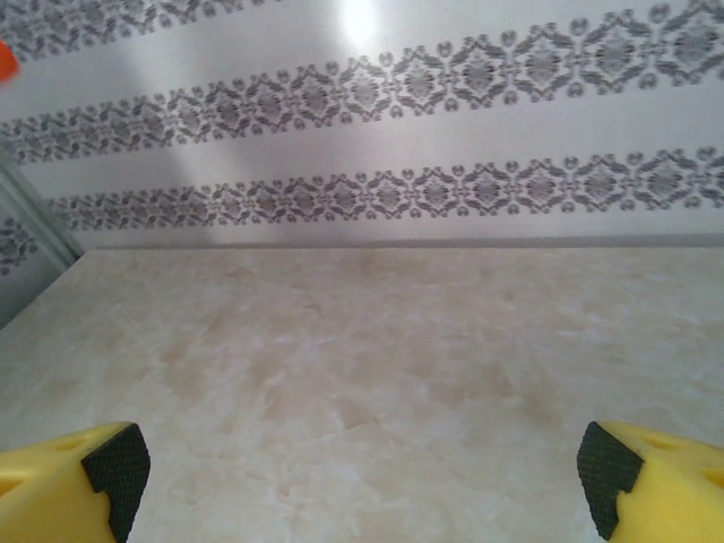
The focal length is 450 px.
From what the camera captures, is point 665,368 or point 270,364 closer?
point 665,368

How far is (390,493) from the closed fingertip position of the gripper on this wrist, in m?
0.295

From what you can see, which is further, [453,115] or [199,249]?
[199,249]

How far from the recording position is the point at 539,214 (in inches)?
20.43

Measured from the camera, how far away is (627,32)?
14.94 inches

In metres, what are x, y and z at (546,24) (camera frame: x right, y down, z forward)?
(0.165, -0.225, 0.393)

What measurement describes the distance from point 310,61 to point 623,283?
0.403 meters

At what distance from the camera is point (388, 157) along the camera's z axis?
525mm

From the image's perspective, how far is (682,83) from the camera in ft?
1.290

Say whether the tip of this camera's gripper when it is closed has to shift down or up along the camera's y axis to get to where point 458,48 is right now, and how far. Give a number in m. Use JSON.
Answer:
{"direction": "up", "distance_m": 0.255}

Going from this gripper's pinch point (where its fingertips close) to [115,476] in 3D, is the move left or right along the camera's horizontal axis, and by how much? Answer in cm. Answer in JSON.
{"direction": "left", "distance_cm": 4.7}

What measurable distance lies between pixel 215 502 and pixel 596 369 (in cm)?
35.4

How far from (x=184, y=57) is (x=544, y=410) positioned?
530mm

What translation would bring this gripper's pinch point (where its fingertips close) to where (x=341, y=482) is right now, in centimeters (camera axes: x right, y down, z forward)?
(-1.8, 13.7, 27.7)

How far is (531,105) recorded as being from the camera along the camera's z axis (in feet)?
1.450

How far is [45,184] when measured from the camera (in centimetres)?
73.0

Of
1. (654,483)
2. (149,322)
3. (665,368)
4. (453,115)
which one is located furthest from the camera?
(149,322)

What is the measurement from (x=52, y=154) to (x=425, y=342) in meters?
0.637

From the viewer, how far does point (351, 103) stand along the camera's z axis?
0.493m

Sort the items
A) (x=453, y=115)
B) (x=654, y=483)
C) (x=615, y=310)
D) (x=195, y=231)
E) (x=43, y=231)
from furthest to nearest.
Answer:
(x=43, y=231) > (x=195, y=231) > (x=453, y=115) > (x=615, y=310) > (x=654, y=483)

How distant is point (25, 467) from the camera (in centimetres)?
7.1

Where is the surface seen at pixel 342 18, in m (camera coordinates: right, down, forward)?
(-0.020, -0.255, 0.436)

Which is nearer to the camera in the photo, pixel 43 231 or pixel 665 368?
pixel 665 368

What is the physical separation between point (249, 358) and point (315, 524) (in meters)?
0.207

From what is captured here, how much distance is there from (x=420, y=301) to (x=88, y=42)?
503 mm

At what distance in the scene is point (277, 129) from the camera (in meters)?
0.541

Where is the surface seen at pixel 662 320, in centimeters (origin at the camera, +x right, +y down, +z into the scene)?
(28.0, 4.1, 41.1)
